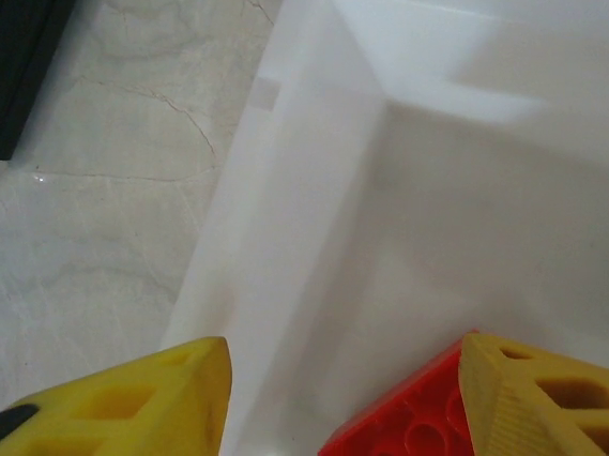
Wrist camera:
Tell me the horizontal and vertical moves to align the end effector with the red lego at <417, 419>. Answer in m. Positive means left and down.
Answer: [-0.022, 0.037]
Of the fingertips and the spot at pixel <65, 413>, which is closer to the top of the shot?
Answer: the fingertips
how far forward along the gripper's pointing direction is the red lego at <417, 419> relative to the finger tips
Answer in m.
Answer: 0.013
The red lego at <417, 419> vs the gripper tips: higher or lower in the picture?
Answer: lower
